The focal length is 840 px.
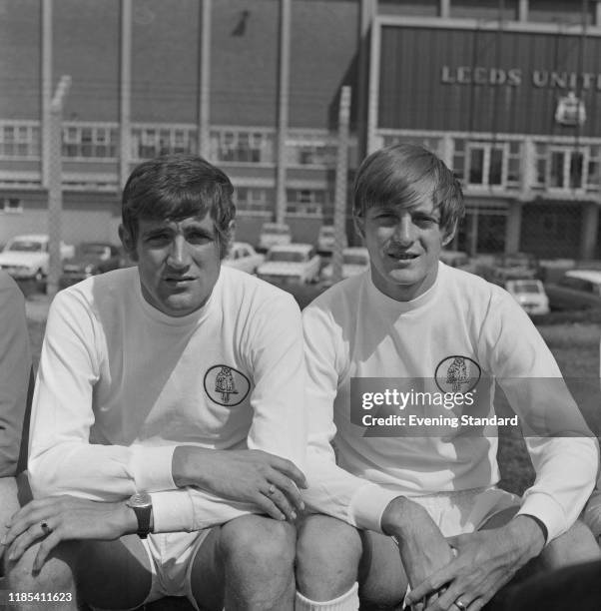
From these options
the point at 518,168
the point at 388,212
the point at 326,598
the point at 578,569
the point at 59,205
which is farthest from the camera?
the point at 518,168

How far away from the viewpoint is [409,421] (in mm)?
2455

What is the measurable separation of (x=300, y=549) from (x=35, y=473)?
0.72 metres

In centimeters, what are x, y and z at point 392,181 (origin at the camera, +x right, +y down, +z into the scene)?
(26, -35, 235)

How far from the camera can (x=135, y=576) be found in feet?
7.38

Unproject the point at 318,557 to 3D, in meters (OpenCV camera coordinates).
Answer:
(0.04, 0.61, 2.04)

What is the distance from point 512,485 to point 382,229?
6.81ft

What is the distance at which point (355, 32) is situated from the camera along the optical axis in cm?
3862

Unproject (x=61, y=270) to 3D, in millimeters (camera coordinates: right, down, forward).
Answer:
(-2841, -421, 10031)

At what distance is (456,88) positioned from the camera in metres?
35.8

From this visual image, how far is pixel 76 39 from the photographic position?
37.9m

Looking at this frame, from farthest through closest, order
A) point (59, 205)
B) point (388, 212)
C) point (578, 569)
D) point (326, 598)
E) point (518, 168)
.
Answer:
point (518, 168) > point (59, 205) > point (388, 212) > point (326, 598) > point (578, 569)

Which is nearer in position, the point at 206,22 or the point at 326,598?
the point at 326,598

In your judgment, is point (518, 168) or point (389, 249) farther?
point (518, 168)

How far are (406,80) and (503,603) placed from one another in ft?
118

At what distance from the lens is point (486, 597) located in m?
2.04

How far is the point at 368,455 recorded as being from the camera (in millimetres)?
2480

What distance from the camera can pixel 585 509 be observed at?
94.4 inches

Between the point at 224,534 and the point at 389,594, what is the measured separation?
0.51 meters

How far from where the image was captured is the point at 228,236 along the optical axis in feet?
8.00

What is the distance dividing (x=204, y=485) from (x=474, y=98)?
34.4 meters

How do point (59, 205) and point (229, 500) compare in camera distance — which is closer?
point (229, 500)

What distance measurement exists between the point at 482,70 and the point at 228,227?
1400 inches
